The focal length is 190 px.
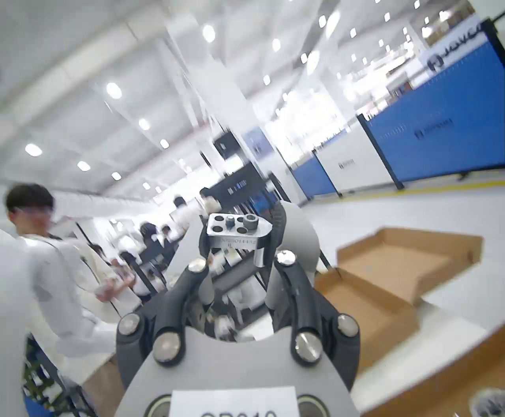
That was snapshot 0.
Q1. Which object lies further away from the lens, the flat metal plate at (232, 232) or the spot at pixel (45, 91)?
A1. Comparing the flat metal plate at (232, 232) with the spot at pixel (45, 91), the object at greater depth is the spot at pixel (45, 91).

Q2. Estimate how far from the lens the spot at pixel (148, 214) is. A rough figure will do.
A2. The camera is separated from the spot at pixel (148, 214) by 556 cm.

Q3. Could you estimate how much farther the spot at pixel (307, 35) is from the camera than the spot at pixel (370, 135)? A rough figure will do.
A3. In this image, the spot at pixel (307, 35) is behind the spot at pixel (370, 135) by roughly 166 cm.

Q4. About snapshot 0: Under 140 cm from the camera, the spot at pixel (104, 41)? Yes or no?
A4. no

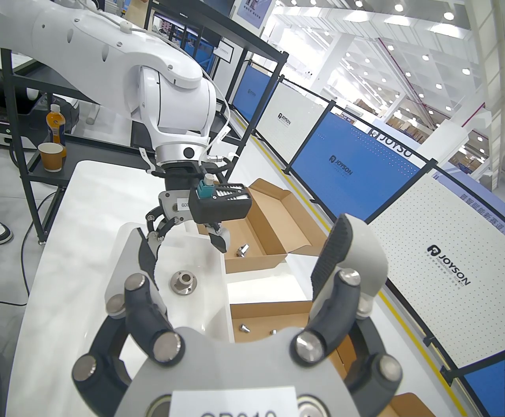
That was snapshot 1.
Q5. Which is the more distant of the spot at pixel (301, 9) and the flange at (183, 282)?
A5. Of the spot at pixel (301, 9) and the flange at (183, 282), the one farther from the camera is the spot at pixel (301, 9).

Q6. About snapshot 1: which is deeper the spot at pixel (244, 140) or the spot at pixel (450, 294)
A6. Between the spot at pixel (244, 140) and the spot at pixel (450, 294), the greater distance from the camera belongs to the spot at pixel (450, 294).

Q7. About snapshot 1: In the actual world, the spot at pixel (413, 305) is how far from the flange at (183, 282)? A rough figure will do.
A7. The spot at pixel (413, 305) and the flange at (183, 282) sit about 208 cm from each other.

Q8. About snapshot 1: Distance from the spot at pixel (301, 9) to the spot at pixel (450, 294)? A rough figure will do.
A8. Measured in 3D, the distance from the spot at pixel (450, 294) to the spot at pixel (301, 9) is 579 cm.

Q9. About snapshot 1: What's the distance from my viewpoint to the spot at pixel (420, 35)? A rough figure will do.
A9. The depth of the spot at pixel (420, 35) is 272 cm.

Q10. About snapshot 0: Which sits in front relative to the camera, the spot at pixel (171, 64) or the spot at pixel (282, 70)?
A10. The spot at pixel (171, 64) and the spot at pixel (282, 70) differ in depth, and the closer of them is the spot at pixel (171, 64).

